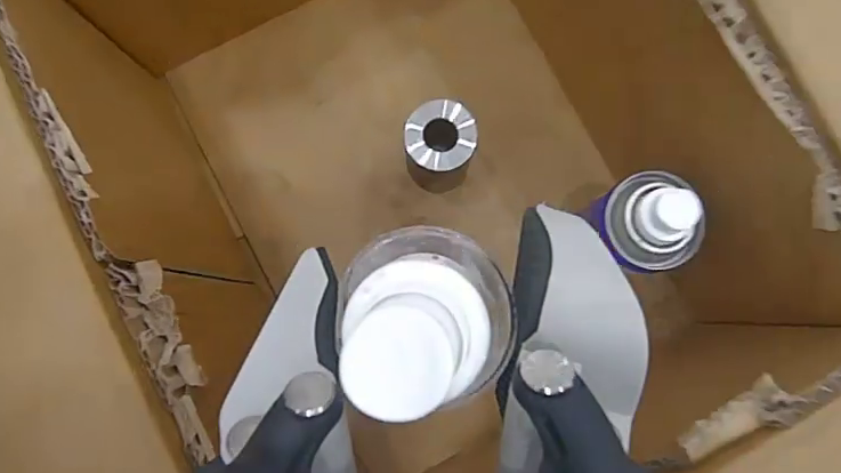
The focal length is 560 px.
- Is the white cap at pixel [668, 214] too wide to be grasped by fingers that can open only to 1.3 centimeters?
[A] No
[B] Yes
- [B]
- With the gripper camera fixed, should the white cap at pixel [668, 214] be shifted right or left to centre it horizontally?
[A] right
[B] left
- [B]
